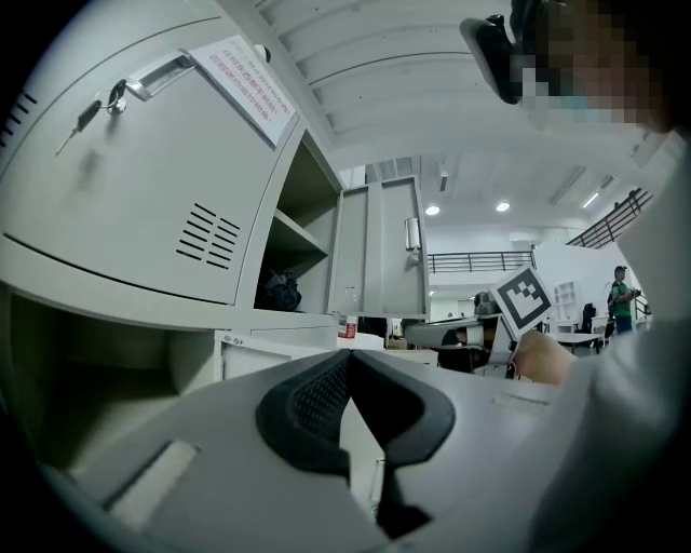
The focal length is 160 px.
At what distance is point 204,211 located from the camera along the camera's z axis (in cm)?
14.1

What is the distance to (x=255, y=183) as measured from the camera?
204 millimetres

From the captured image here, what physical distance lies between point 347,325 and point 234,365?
1.366ft

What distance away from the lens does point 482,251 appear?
5304 mm

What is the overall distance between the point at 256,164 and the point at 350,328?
518 millimetres

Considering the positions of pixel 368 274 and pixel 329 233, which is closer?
pixel 368 274

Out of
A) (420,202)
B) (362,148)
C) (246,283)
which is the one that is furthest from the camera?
(362,148)

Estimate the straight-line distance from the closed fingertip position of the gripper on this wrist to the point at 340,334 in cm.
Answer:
46.4

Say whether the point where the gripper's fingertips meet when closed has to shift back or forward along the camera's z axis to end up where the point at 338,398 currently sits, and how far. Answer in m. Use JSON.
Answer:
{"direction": "back", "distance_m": 0.021}

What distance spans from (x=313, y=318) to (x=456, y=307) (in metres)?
7.43

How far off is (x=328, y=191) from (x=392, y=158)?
99.1cm

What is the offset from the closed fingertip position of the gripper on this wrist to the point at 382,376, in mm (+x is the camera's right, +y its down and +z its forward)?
(10, 0, -33)

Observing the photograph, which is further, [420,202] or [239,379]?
[420,202]

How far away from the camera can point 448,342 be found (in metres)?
0.18

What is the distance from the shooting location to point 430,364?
0.495 feet

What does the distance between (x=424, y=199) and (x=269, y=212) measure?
5.95 metres

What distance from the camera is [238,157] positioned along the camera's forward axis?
17.0 cm

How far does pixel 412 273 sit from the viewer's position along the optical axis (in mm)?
373

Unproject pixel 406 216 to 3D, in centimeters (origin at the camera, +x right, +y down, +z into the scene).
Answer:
(16.0, -16.0, 42.0)

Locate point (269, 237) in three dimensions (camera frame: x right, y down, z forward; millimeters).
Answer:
(-217, -105, 421)

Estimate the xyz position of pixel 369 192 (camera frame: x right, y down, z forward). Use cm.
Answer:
(6.8, -25.7, 47.7)

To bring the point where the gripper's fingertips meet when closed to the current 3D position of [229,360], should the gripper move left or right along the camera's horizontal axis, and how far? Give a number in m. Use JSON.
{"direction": "left", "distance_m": 0.152}

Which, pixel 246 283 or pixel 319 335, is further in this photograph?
pixel 319 335

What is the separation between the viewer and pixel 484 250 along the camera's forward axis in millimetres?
5268

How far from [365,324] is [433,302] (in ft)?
18.58

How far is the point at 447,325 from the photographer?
0.19 metres

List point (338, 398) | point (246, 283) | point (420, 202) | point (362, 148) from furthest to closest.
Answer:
point (362, 148)
point (420, 202)
point (246, 283)
point (338, 398)
